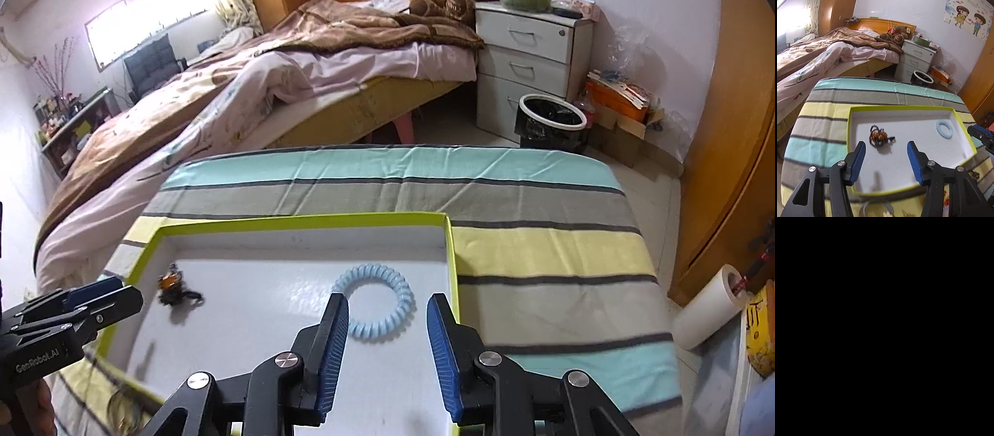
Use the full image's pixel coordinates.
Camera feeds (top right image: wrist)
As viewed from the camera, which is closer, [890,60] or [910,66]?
[890,60]

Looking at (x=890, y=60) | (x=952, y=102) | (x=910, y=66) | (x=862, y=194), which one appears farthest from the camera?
(x=910, y=66)

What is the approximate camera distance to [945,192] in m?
0.120

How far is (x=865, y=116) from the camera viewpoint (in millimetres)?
206

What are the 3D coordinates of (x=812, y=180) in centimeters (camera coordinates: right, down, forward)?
(-5.4, 5.0, 4.6)

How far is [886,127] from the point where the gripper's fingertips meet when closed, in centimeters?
7.9

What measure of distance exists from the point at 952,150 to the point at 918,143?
0.095 m

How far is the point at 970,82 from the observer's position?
1.034 m

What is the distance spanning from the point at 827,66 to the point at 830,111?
16.44 inches

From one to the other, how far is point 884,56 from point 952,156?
955 millimetres

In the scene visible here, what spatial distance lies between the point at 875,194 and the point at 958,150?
0.222 meters

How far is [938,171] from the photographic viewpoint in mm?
60

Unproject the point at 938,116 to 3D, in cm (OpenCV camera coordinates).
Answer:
(14.4, 1.9, 25.6)

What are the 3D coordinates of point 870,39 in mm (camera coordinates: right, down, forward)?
(-178, -828, 1023)

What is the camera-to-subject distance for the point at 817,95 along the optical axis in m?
0.232

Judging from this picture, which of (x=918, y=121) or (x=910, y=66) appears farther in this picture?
(x=910, y=66)

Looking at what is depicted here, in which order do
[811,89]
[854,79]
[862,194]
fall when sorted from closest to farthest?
1. [862,194]
2. [854,79]
3. [811,89]

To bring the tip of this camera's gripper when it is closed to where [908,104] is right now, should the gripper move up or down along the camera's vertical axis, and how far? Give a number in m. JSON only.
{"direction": "up", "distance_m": 0.057}

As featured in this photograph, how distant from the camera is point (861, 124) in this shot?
19.9 cm

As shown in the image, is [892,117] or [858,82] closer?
[892,117]

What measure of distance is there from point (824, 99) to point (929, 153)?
27.1 centimetres

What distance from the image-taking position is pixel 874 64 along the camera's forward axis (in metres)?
0.881

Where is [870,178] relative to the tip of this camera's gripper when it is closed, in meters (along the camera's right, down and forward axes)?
(-0.026, 0.062, 0.003)

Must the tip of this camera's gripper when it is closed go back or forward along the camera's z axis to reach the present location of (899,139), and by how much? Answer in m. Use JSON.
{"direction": "forward", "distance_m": 0.064}

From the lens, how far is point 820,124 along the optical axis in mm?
175

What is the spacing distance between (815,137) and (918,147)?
20.1 cm

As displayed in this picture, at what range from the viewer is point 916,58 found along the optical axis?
1078 mm
